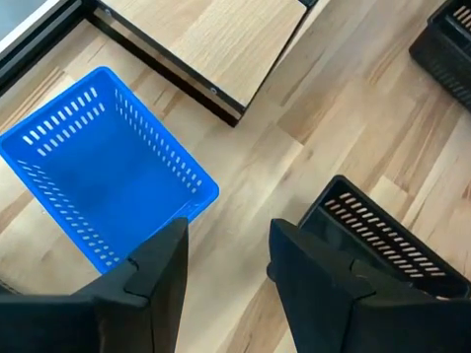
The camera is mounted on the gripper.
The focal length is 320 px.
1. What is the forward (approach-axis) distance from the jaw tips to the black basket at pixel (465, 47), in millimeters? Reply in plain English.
The forward distance from the fingertips along the tool axis to the black basket at pixel (465, 47) is 276 millimeters.
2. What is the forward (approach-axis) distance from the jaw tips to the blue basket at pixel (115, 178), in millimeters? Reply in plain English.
The forward distance from the fingertips along the tool axis to the blue basket at pixel (115, 178) is 199 millimeters.
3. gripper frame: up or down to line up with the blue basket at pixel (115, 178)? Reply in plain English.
In the end effector's frame, the vertical direction toward the blue basket at pixel (115, 178) is down.
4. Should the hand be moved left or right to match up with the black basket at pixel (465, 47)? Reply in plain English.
From the hand's current position, the black basket at pixel (465, 47) is to the right.
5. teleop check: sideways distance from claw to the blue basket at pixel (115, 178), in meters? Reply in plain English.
The side offset from the fingertips to the blue basket at pixel (115, 178) works out to 0.100 meters left.
